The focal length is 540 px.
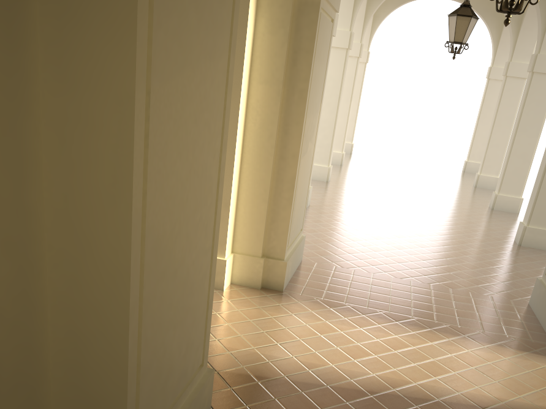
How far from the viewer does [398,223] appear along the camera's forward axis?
1200 centimetres

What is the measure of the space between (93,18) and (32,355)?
1.60 meters

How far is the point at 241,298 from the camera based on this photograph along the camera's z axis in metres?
6.78

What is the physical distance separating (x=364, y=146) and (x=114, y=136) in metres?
25.2

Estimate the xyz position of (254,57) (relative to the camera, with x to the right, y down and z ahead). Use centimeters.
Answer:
(-22, -169, 666)

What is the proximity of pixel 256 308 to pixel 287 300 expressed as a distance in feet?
1.80

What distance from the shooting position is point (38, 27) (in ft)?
7.95

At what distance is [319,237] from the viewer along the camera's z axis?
10069mm

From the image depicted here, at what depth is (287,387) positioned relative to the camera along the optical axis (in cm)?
483

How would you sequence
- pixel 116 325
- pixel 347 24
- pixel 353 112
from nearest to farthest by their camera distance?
pixel 116 325
pixel 347 24
pixel 353 112

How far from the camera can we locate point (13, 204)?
2374mm

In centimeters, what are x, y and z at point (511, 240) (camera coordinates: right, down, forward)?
(522, 78, 1178)

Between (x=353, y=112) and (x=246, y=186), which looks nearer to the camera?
(x=246, y=186)

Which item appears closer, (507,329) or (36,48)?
(36,48)

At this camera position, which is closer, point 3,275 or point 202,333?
point 3,275

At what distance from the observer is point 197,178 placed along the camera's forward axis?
10.8 feet

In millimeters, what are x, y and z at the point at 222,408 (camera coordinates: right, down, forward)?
(-438, 1734, 4396)

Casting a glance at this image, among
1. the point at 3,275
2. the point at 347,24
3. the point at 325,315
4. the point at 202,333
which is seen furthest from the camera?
the point at 347,24

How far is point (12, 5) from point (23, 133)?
492mm

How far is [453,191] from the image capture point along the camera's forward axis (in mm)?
17237

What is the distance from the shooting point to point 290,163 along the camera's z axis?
22.6 feet

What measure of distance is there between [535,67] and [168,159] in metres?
13.8

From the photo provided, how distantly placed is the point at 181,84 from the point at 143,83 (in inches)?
17.1
